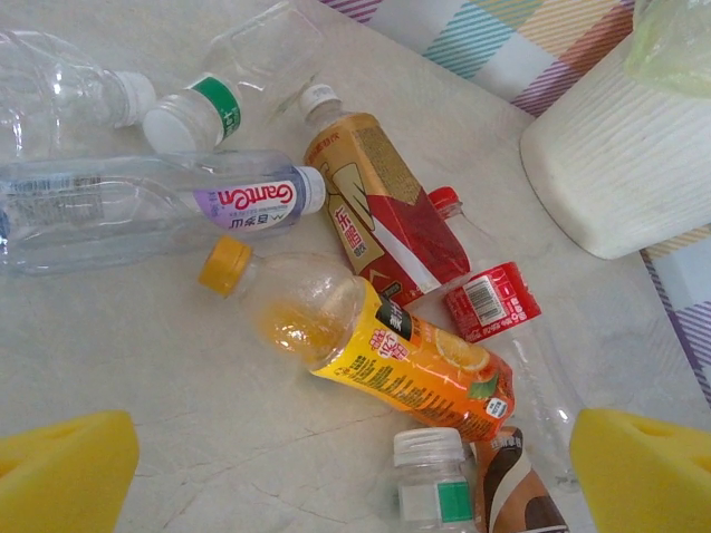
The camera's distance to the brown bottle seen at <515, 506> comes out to 26 centimeters.
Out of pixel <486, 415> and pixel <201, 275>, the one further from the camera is pixel <486, 415>.
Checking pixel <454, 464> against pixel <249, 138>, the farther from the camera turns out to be pixel <249, 138>.
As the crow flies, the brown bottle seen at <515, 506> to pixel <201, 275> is 22 centimeters.
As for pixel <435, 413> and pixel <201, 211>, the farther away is pixel <435, 413>.
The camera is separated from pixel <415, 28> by 53 centimeters.
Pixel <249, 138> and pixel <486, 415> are 25 centimeters apart.
